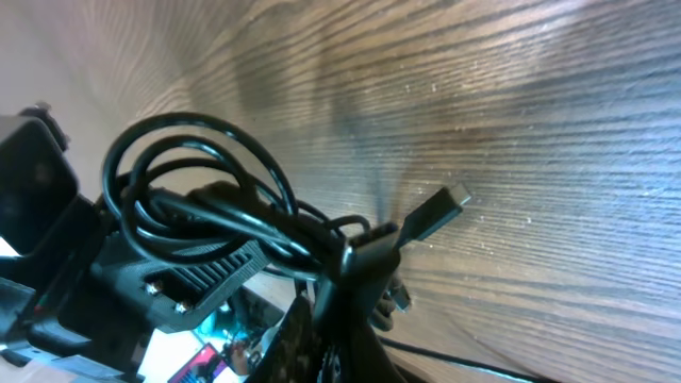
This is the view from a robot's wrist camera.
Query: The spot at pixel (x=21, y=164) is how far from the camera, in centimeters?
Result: Around 12.9 cm.
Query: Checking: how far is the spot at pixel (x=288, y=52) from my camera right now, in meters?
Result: Approximately 0.190 m.
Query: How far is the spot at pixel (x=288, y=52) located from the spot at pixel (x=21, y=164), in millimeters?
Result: approx 129 mm
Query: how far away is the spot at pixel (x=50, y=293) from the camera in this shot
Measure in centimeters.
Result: It's about 14.4 cm away.
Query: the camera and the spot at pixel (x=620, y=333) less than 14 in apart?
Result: yep
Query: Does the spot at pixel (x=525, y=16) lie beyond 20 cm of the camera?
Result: nope
